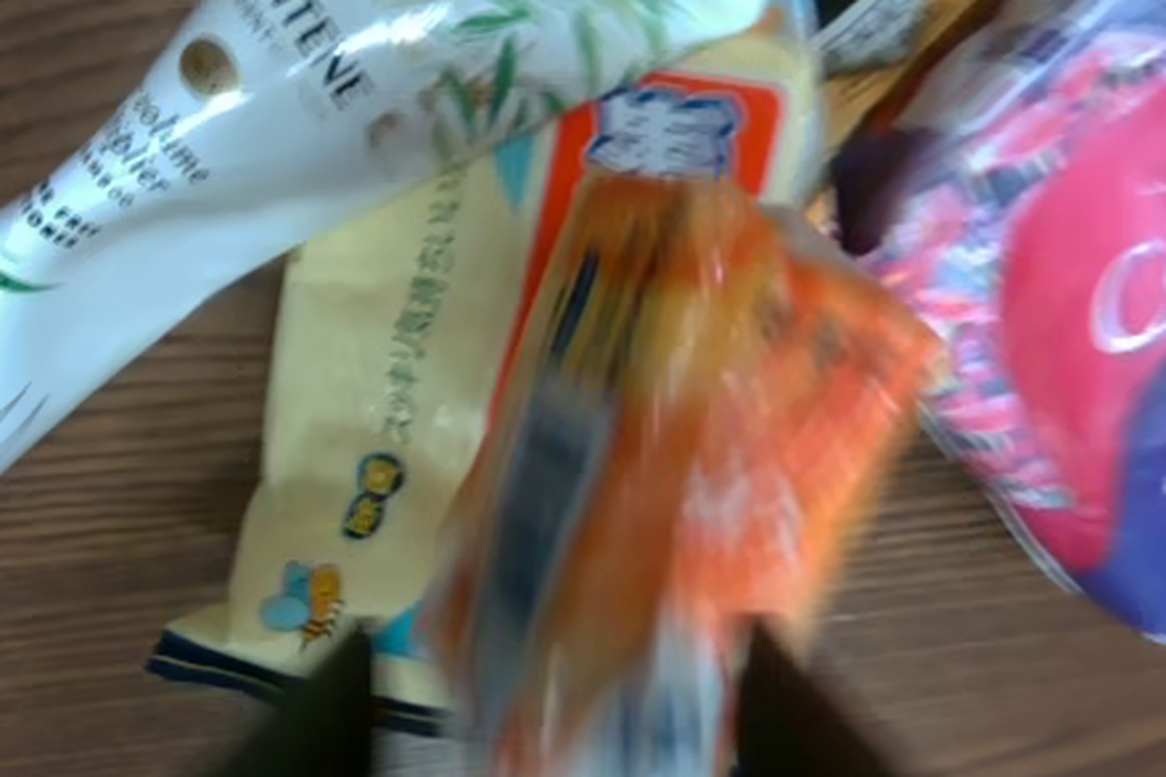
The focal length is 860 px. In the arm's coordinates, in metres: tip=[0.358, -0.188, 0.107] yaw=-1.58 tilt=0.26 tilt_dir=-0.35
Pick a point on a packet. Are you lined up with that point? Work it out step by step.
Packet: pixel (1111, 183)
Spot straight below the gripper: (496, 401)
Gap right in the picture ≈ 0.106 m
Gap up in the picture ≈ 0.053 m
Picture right, in the arm's axes = (cos(yaw), sin(yaw)) = (cos(-1.58), sin(-1.58)) = (-0.009, -1.000)
Picture up, in the arm's axes = (-sin(yaw), cos(yaw)) = (1.000, -0.009)
Move = gap right × picture right + gap up × picture up = 0.106 × (-0.009, -1.000) + 0.053 × (1.000, -0.009) = (0.052, -0.106) m
Goal = tip + move = (0.358, -0.188) + (0.052, -0.106) = (0.410, -0.294) m
Length of the move = √(0.052² + (-0.106)²) = 0.118 m
Lined up (within 0.02 m)? 0.118 ≥ 0.02, so no
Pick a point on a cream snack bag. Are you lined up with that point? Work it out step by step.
Cream snack bag: pixel (413, 286)
Spot straight below the gripper: (496, 401)
Gap right in the picture ≈ -0.017 m
Gap up in the picture ≈ 0.032 m
Picture right, in the arm's axes = (cos(yaw), sin(yaw)) = (cos(-1.58), sin(-1.58)) = (-0.009, -1.000)
Picture up, in the arm's axes = (-sin(yaw), cos(yaw)) = (1.000, -0.009)
Move = gap right × picture right + gap up × picture up = -0.017 × (-0.009, -1.000) + 0.032 × (1.000, -0.009) = (0.032, 0.017) m
Goal = tip + move = (0.358, -0.188) + (0.032, 0.017) = (0.390, -0.171) m
Length of the move = √(0.032² + 0.017²) = 0.036 m
Lined up (within 0.02 m)? 0.036 ≥ 0.02, so no
